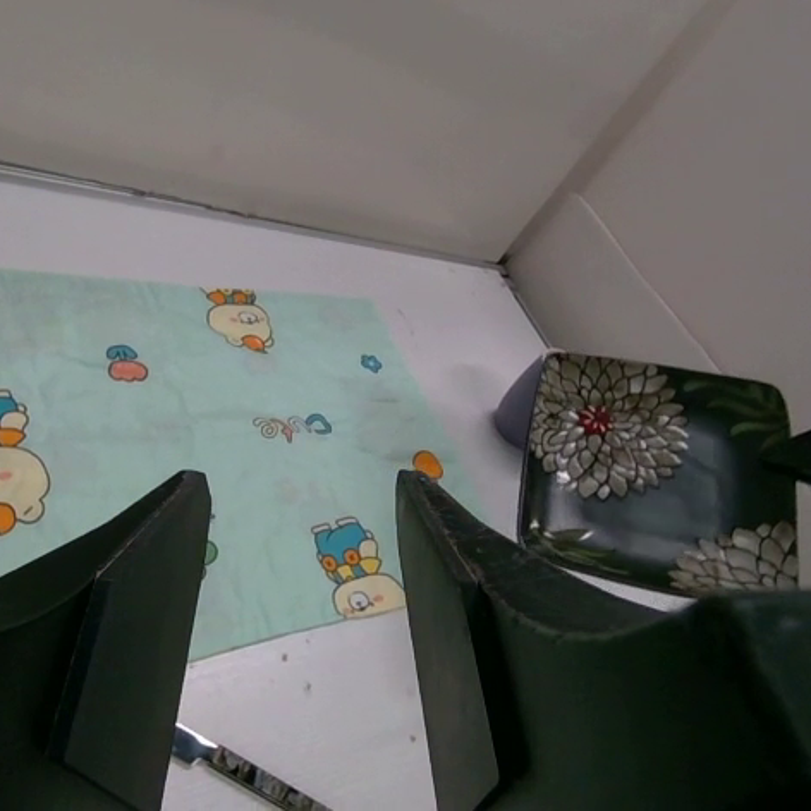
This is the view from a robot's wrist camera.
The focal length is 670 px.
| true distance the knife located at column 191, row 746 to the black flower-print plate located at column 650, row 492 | 15 inches. |
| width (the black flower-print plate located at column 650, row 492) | 8 inches. |
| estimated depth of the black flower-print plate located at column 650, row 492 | 20 inches. |
